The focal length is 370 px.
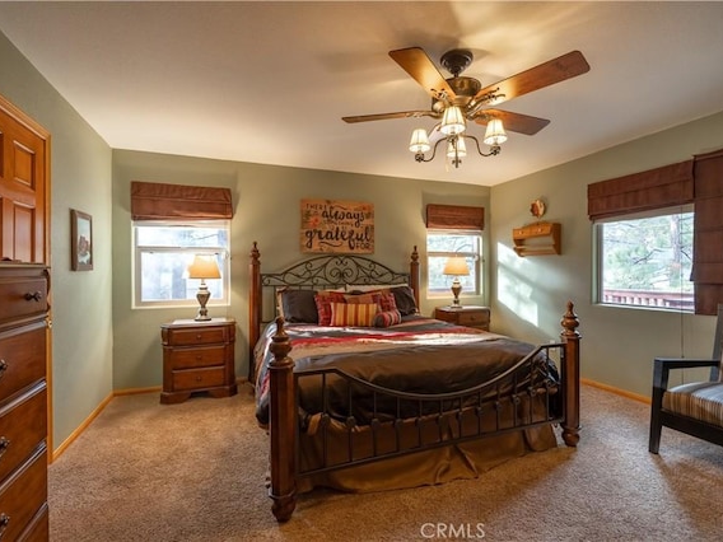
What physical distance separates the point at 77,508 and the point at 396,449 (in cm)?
165

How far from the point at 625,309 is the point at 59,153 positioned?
189 inches

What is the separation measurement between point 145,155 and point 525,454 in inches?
166

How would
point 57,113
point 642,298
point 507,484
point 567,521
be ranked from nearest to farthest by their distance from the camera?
point 567,521, point 507,484, point 57,113, point 642,298

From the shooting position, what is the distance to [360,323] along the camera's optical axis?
345cm

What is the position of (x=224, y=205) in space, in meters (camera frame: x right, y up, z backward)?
(-1.43, 0.69, -3.99)

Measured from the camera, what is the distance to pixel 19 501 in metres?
1.09

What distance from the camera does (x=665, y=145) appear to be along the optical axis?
3141mm

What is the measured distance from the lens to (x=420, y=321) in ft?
11.8

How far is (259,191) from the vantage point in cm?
417

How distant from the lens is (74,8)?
1.76 meters

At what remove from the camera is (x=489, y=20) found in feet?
5.85

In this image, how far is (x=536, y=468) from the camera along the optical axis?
2177mm

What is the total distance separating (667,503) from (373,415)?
60.7 inches

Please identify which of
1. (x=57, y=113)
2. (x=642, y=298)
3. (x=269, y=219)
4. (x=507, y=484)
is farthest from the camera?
(x=269, y=219)

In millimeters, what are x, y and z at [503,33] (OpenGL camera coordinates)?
(726, 1210, -1878)

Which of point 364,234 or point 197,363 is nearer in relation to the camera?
point 197,363

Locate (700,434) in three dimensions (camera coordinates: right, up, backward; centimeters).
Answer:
(199, -96, -211)

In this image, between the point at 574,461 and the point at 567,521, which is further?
the point at 574,461

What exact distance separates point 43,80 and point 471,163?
12.1 feet

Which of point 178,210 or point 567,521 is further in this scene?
point 178,210

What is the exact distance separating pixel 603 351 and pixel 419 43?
340cm

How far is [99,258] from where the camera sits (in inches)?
134
